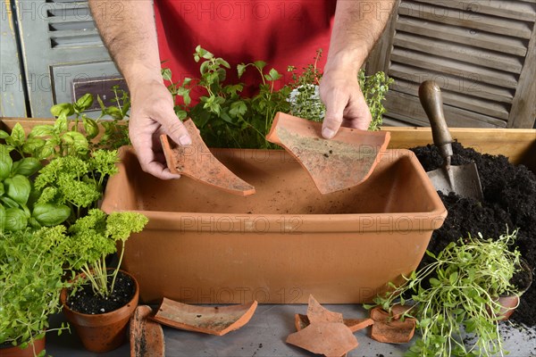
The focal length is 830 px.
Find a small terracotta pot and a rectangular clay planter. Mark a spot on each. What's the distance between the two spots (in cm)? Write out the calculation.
Small terracotta pot: at (102, 323), depth ≈ 112.3 cm
Rectangular clay planter: at (276, 231), depth ≈ 116.4 cm
Offset in the image plane ≈ 26.7 cm
Depth offset = 116.4 - 112.3 = 4.1 cm
Total distance = √(offset in the image plane² + depth offset²) = √(26.7² + 4.1²) = 27.0 cm
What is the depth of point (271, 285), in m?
1.240
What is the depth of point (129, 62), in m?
1.383
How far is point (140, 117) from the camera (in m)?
1.270
